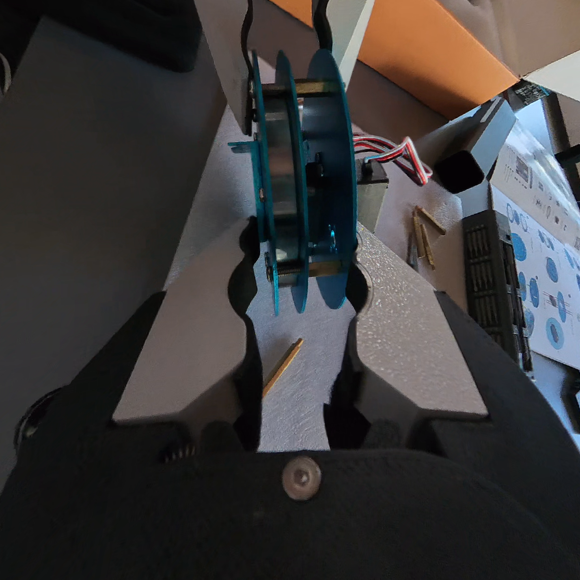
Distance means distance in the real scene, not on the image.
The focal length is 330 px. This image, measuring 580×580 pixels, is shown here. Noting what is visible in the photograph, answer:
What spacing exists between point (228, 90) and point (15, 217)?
11.6 cm

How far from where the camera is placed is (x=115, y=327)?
0.171 metres

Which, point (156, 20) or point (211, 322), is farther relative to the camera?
point (156, 20)

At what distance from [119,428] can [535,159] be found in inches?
26.92

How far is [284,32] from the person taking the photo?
0.265 meters

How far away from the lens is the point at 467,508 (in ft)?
0.164

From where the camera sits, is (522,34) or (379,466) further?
(522,34)

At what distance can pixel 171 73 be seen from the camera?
0.206 metres

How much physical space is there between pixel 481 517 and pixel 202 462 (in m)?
0.042

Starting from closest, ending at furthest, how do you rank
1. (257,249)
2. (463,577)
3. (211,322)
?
(463,577) → (211,322) → (257,249)

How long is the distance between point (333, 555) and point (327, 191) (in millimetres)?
109

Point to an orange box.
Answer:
[402, 29]

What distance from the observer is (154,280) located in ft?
0.602

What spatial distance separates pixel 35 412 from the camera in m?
0.153

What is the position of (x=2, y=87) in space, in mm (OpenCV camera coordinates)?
(-181, -130, 202)

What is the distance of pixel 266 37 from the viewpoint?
25.3cm

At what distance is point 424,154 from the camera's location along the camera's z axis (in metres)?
0.347

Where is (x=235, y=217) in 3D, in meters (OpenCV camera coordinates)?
(-0.035, -0.049, 0.212)
